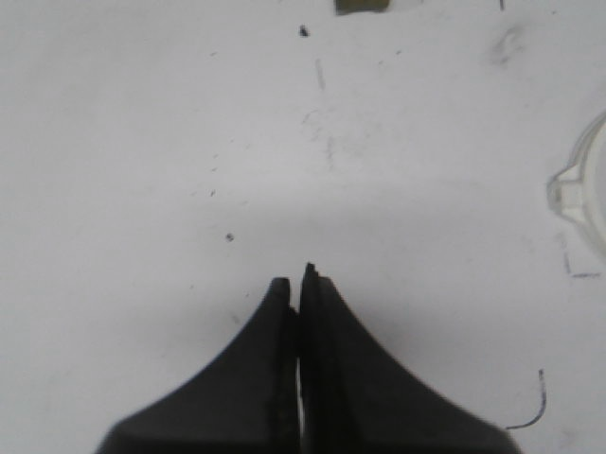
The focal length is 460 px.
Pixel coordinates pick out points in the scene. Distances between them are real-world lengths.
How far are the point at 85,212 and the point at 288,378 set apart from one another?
0.809 feet

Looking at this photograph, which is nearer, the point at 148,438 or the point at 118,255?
the point at 148,438

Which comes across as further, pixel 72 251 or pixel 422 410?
pixel 72 251

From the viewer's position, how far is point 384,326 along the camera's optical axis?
0.284 metres

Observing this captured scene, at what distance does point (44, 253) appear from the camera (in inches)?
11.38

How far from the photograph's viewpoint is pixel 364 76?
29.6 cm

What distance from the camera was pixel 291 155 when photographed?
293 mm

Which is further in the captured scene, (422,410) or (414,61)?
(414,61)

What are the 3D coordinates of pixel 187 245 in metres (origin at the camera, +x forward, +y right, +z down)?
(0.289, -0.072, 0.025)

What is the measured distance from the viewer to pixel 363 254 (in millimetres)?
288

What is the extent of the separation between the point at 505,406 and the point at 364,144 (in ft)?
0.588

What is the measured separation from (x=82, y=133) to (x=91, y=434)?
7.22 inches

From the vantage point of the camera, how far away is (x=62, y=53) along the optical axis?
297mm

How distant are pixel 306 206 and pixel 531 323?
0.154 meters

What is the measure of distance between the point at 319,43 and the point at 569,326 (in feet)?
0.764

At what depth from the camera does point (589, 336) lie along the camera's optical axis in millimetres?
282

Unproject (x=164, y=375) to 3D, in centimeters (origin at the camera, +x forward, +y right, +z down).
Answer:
(28.4, -8.5, 10.3)

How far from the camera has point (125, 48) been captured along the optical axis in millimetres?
298

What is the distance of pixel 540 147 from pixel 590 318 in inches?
4.26

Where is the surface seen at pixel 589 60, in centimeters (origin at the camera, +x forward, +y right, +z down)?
(29.5, 18.0, -9.2)

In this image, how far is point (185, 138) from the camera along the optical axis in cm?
29.4
